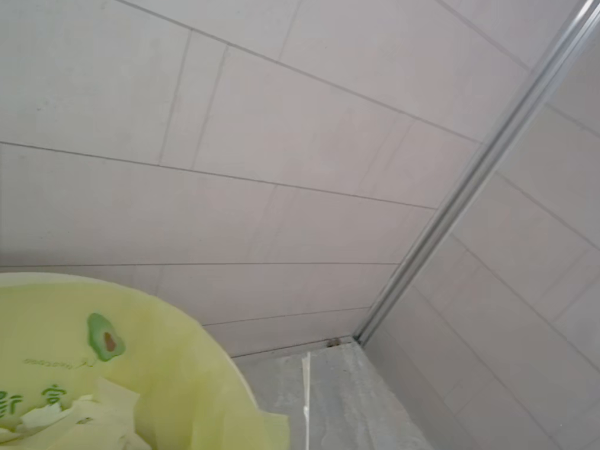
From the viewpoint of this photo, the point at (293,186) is 0.538 metres away.
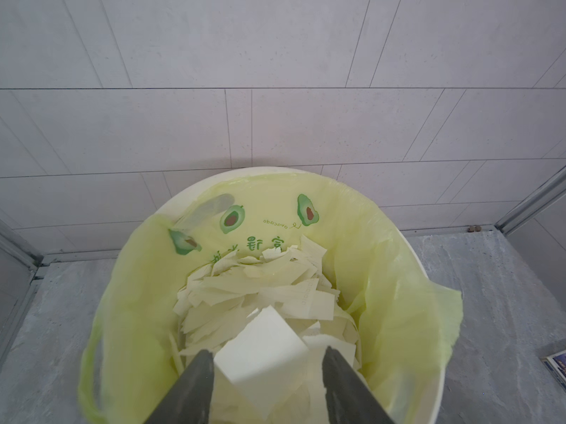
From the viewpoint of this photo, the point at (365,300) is 0.266 metres away.
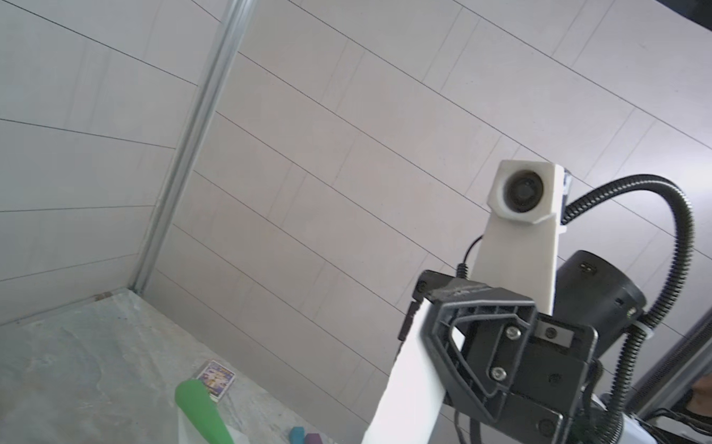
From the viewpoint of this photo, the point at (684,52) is 0.588 metres away.
